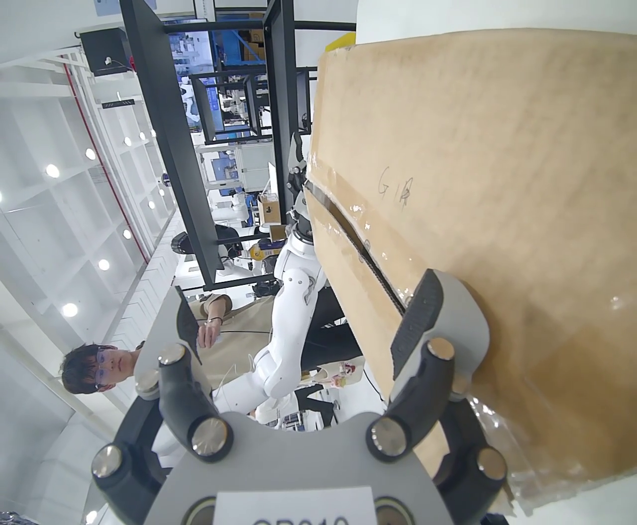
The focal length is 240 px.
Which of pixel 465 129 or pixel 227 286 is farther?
pixel 227 286

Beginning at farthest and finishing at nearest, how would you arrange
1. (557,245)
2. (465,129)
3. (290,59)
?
(290,59) → (465,129) → (557,245)

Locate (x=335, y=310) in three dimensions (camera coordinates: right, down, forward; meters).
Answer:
(0.098, 0.234, 0.993)

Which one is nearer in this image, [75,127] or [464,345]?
[464,345]

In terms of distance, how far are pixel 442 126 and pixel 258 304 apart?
1028 mm

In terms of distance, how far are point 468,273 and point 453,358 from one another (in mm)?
41

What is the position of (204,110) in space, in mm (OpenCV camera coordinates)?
(-623, -839, 1375)

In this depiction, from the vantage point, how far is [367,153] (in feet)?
0.531

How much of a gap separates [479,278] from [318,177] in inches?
8.53

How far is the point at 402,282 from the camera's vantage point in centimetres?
13.8

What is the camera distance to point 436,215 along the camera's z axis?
0.360ft

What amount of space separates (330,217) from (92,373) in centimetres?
126.9

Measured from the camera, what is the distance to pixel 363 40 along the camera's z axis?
450mm

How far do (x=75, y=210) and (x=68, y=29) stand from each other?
2708 mm

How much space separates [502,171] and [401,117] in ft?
0.216

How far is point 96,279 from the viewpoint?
158.27 inches

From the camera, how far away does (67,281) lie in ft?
11.708

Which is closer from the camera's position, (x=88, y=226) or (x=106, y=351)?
(x=106, y=351)

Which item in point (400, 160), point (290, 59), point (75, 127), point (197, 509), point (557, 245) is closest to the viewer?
point (197, 509)

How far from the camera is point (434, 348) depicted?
0.070 meters

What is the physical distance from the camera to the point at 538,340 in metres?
0.072

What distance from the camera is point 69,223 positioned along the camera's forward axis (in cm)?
373.6

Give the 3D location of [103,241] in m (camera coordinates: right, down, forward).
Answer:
(-3.718, -0.228, 4.182)
